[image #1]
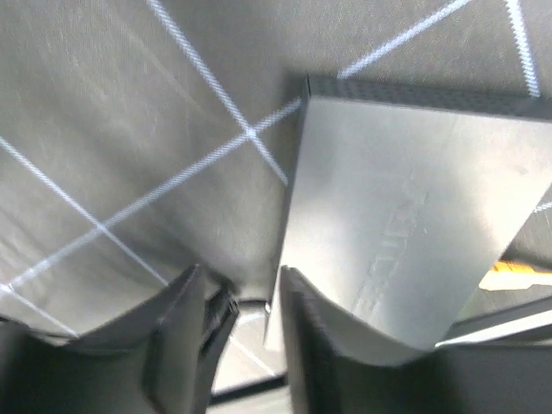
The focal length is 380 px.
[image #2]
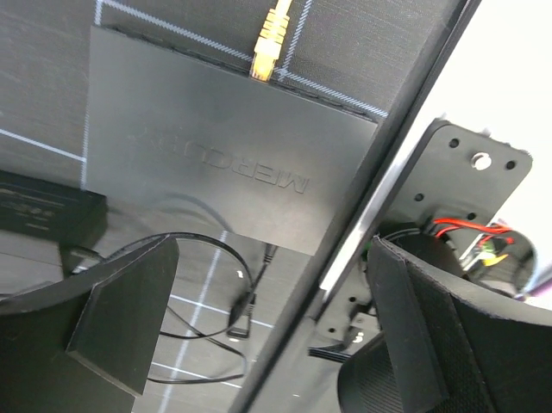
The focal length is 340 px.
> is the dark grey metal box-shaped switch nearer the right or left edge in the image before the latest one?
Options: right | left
right
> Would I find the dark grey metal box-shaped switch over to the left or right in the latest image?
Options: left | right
left
